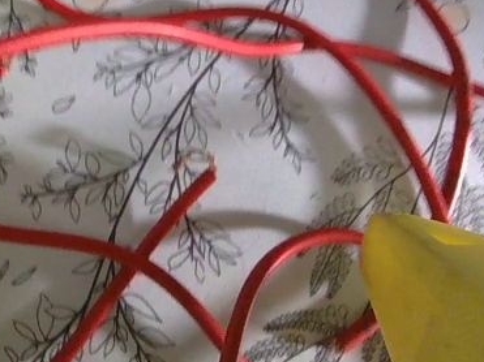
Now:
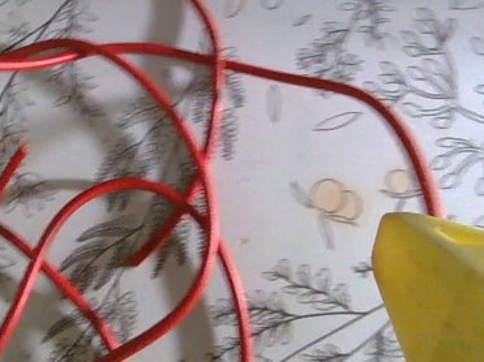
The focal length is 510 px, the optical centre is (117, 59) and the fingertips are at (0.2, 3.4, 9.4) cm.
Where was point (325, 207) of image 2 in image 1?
out of view
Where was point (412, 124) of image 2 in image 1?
out of view
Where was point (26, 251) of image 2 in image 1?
[197, 318]
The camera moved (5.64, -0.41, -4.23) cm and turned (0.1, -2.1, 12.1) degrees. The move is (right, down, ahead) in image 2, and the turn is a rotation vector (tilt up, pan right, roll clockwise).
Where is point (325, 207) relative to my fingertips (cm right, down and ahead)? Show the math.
In image 1: out of view, so can't triangulate
Depth ≈ 14.1 cm
Right of the camera = (x − centre x) × depth / focal length = (325 − 117) × 14.1 / 510 = 5.8 cm
Down from the camera = (y − centre y) × depth / focal length = (207 − 59) × 14.1 / 510 = 4.1 cm
From the fingertips = (right, down, depth) − fingertips = (5.8, 4.1, 14.1) − (0.2, 3.4, 9.4) = (5.6, 0.7, 4.7) cm
Between the fingers? no
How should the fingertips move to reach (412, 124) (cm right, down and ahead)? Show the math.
In image 1: out of view, so can't triangulate
Depth ≈ 14.5 cm
Right of the camera = (x − centre x) × depth / focal length = (412 − 117) × 14.5 / 510 = 8.4 cm
Down from the camera = (y − centre y) × depth / focal length = (124 − 59) × 14.5 / 510 = 1.8 cm
From the fingertips = (right, down, depth) − fingertips = (8.4, 1.8, 14.5) − (0.2, 3.4, 9.4) = (8.2, -1.6, 5.1) cm
Between the fingers? no
